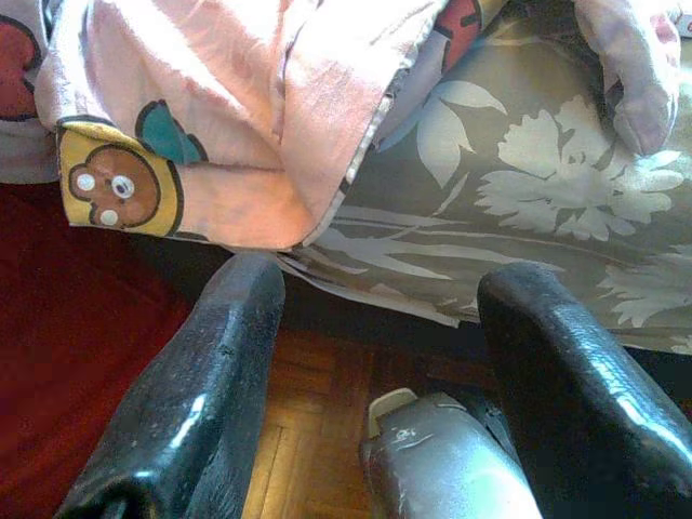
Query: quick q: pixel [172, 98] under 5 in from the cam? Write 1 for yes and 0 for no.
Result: 0
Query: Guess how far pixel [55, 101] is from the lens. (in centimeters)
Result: around 25.0 cm
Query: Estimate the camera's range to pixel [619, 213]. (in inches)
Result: around 10.2 in
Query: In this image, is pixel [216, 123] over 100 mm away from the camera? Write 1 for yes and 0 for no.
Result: 1
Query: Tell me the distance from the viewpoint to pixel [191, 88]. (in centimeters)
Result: around 24.3 cm
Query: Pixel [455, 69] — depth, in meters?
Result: around 0.247 m
